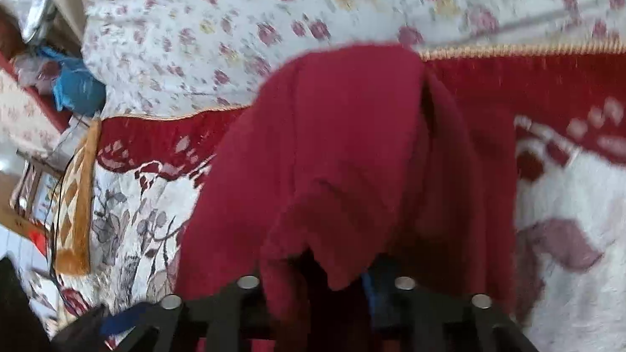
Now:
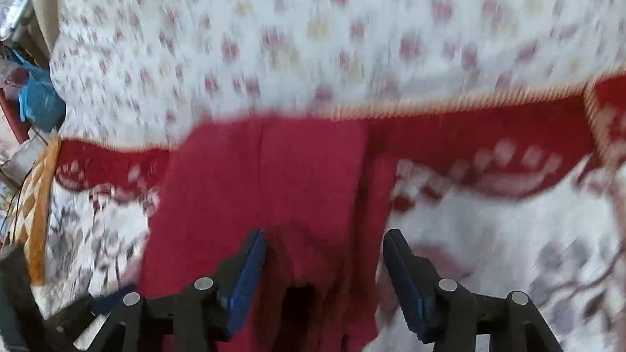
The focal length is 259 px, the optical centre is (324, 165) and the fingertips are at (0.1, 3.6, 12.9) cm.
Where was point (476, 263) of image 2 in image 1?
[607, 243]
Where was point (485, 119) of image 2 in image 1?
[588, 68]
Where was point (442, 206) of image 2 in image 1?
[570, 172]
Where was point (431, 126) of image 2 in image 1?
[536, 71]
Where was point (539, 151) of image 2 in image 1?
out of view
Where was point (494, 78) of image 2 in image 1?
[591, 23]
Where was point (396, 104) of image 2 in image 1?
[494, 42]
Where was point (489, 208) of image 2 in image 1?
[614, 177]
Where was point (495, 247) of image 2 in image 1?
[624, 223]
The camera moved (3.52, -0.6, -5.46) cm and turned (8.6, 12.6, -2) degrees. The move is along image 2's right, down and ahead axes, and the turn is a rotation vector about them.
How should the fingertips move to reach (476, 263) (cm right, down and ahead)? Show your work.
In image 1: (607, 243)
Lens distortion: too large to triangulate
Depth ≈ 15.6 cm
Right of the camera ≈ 11.2 cm
Down from the camera ≈ 7.2 cm
Offset = (right, down, depth) - fingertips = (11.2, 7.2, 15.6) - (0.1, 3.6, 12.9) = (11.1, 3.6, 2.7) cm
Is that point where the fingertips would close? no
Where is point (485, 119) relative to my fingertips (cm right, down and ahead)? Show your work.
In image 1: (588, 68)
Lens distortion: too large to triangulate
Depth ≈ 24.4 cm
Right of the camera ≈ 17.9 cm
Down from the camera ≈ -5.1 cm
Offset = (right, down, depth) - fingertips = (17.9, -5.1, 24.4) - (0.1, 3.6, 12.9) = (17.8, -8.7, 11.5) cm
Is that point where the fingertips would close? no
